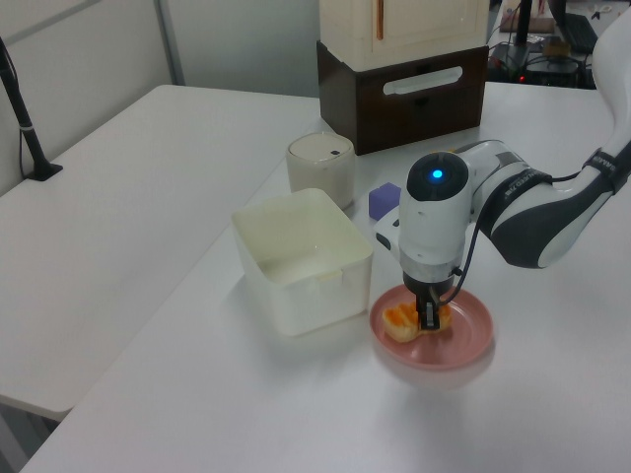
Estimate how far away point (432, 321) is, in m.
0.87
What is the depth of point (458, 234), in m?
0.72
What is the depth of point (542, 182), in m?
0.71
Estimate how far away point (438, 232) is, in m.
0.71
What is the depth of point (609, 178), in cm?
67.5
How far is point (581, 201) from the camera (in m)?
0.68
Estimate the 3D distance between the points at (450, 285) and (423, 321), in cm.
6.8
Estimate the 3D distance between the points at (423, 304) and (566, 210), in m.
0.26
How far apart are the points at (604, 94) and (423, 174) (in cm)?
24.4
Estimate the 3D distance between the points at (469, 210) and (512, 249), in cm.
6.7
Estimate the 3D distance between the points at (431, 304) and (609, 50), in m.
0.40
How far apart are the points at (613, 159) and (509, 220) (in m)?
0.13
